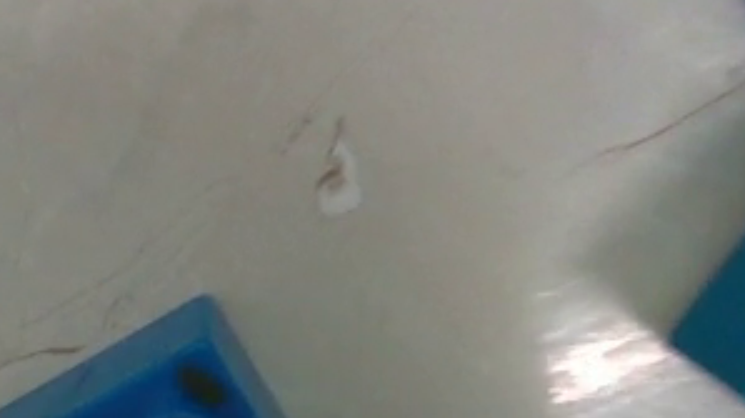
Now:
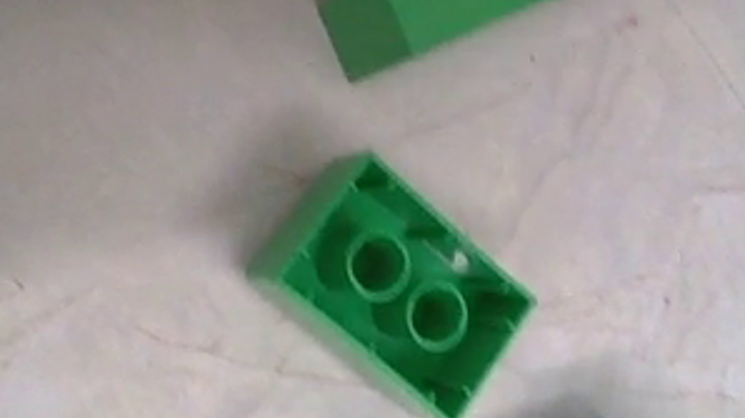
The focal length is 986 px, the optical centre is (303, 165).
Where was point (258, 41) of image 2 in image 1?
out of view
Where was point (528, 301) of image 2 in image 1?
out of view
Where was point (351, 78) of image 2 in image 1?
out of view
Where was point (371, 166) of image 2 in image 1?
out of view
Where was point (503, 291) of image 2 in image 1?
out of view
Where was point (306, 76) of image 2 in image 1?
out of view
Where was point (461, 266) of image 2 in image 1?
out of view
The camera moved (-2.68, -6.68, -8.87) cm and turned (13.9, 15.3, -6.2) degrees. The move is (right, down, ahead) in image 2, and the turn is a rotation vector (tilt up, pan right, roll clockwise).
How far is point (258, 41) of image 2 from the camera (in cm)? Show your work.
Match in image 1: out of view, so can't triangulate
Depth ≈ 20.9 cm
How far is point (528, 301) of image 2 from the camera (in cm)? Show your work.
Match in image 1: out of view, so can't triangulate
Depth ≈ 19.8 cm
